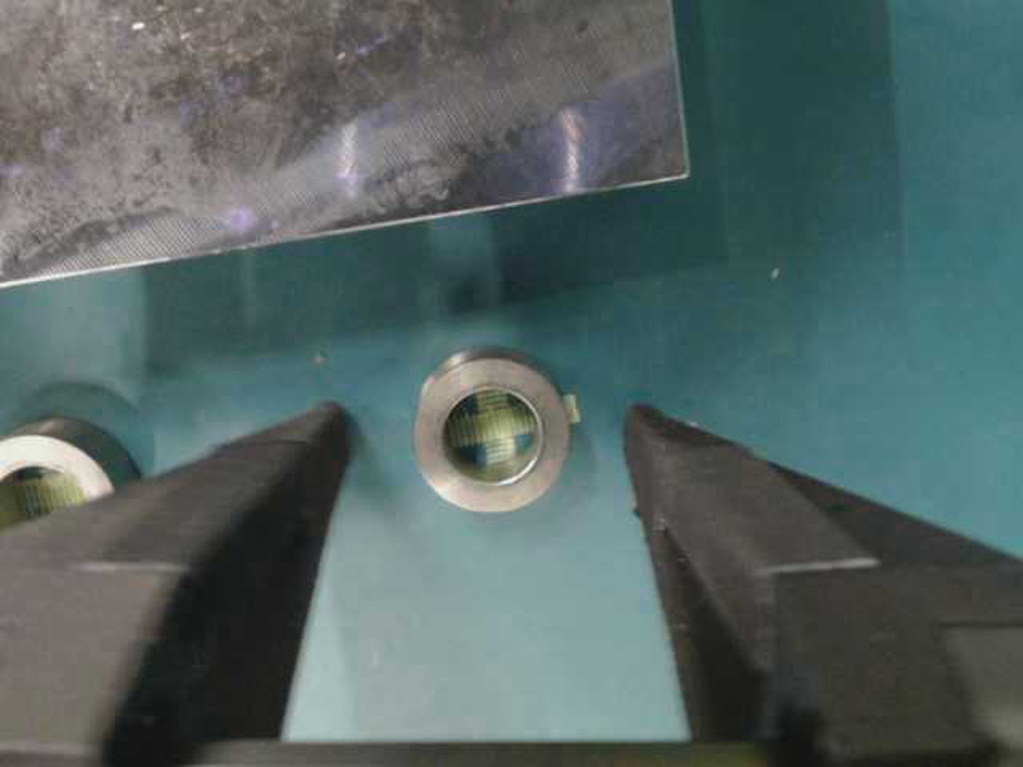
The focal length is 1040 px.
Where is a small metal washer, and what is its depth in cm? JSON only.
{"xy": [473, 371], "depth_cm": 16.3}
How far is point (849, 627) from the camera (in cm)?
7.9
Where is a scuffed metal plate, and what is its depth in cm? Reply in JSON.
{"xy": [176, 128], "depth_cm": 13.4}
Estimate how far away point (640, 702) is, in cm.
18.4
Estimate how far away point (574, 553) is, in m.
0.18
